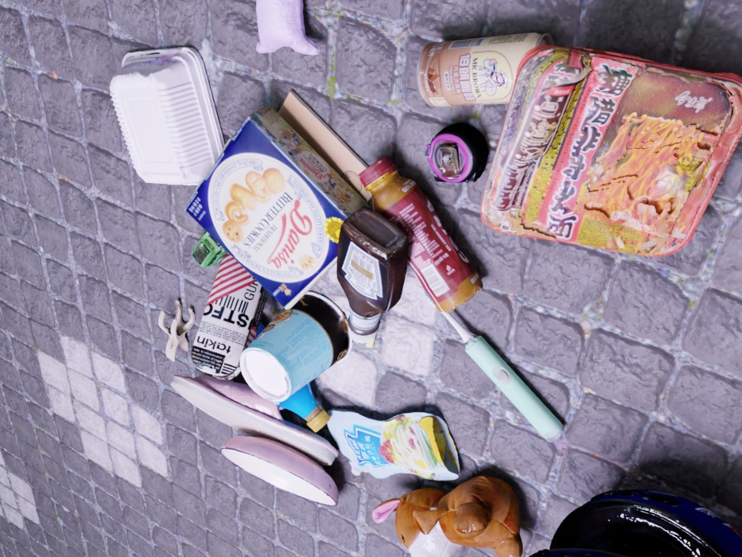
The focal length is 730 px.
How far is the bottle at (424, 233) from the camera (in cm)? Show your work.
Edges: (372, 164), (465, 303)
Physical size ≈ 17.9 cm
Size in pixels = √((465 - 372)² + (303 - 164)²) = 167 px
Distance from the camera = focal length · physical size / size in pixels = 730 · 17.9 / 167 = 78.2 cm
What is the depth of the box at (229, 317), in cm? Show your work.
Edges: (245, 269), (209, 375)
Physical size ≈ 14.5 cm
Size in pixels = √((245 - 209)² + (375 - 269)²) = 112 px
Distance from the camera = focal length · physical size / size in pixels = 730 · 14.5 / 112 = 94.5 cm
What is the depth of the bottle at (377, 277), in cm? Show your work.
Edges: (376, 211), (365, 345)
Physical size ≈ 14.9 cm
Size in pixels = √((376 - 365)² + (345 - 211)²) = 134 px
Distance from the camera = focal length · physical size / size in pixels = 730 · 14.9 / 134 = 81.2 cm
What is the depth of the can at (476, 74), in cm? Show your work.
Edges: (420, 56), (552, 43)
Physical size ≈ 11.9 cm
Size in pixels = √((552 - 420)² + (56 - 43)²) = 133 px
Distance from the camera = focal length · physical size / size in pixels = 730 · 11.9 / 133 = 65.3 cm
